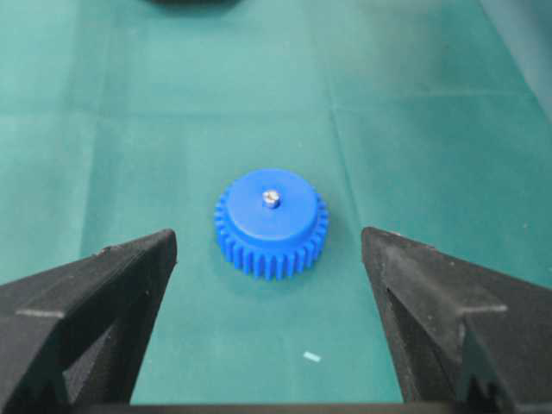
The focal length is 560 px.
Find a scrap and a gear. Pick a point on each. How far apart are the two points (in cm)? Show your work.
Scrap: pixel (311, 355), depth ≈ 40.0 cm
Gear: pixel (272, 221), depth ≈ 42.1 cm
Gap in the image plane ≈ 10.0 cm
Depth gap = 42.1 - 40.0 = 2.1 cm
Distance = sqrt(gap in the image plane^2 + depth gap^2) = sqrt(10.0^2 + 2.1^2) = 10.2 cm
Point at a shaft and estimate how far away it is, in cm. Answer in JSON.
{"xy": [270, 199], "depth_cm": 42.9}
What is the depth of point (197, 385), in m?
0.38
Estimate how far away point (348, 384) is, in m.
0.39
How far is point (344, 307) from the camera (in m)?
0.42
